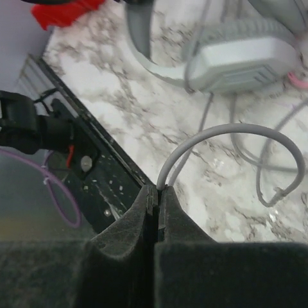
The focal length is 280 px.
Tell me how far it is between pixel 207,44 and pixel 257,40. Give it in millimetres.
45mm
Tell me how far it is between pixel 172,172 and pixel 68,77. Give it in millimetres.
339mm
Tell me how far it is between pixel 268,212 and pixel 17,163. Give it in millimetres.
610mm
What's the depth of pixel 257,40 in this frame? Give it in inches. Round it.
10in
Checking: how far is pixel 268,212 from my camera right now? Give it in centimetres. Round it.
31cm
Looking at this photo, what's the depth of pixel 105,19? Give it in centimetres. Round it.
53cm
